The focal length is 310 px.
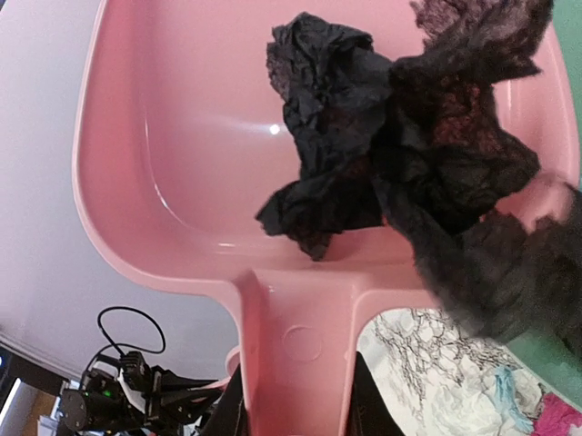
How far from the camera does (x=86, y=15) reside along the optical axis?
43.8 centimetres

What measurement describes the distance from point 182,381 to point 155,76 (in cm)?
39.5

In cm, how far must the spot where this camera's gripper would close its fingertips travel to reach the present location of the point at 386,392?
39.3

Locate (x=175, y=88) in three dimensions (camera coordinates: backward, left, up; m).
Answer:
(-0.097, 0.037, 0.044)

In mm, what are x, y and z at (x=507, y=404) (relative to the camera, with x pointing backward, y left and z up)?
(-236, -243, -205)

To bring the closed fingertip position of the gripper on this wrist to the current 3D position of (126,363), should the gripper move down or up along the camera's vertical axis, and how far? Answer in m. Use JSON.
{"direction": "down", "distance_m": 0.121}

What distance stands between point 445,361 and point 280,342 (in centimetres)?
37.7

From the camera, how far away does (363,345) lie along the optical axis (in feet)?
1.582

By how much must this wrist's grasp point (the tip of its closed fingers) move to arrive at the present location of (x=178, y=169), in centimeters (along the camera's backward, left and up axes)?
(-0.6, 3.6, 6.7)

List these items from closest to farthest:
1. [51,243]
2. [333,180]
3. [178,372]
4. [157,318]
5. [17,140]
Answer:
[333,180]
[17,140]
[51,243]
[157,318]
[178,372]

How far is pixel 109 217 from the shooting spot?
0.270 ft

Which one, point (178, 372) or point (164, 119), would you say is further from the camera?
point (178, 372)

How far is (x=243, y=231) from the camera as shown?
0.098 m

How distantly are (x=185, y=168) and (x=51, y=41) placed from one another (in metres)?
0.635

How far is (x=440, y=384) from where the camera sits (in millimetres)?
325

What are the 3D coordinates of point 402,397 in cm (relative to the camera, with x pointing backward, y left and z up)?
(-36.4, -16.5, -25.2)

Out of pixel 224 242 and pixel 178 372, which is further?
pixel 178 372

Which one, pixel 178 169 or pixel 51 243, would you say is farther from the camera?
pixel 51 243

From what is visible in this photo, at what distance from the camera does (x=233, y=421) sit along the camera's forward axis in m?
0.063

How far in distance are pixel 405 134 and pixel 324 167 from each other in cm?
2.2

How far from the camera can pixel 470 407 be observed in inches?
10.74

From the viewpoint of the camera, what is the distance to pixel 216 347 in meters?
0.723

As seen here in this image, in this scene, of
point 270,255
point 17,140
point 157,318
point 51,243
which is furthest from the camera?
point 157,318

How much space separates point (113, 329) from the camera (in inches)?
25.72

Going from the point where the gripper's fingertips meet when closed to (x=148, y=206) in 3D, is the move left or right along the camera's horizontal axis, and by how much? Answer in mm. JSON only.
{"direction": "left", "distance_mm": 46}

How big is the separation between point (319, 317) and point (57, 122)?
0.651 m

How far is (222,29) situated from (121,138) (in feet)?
0.164
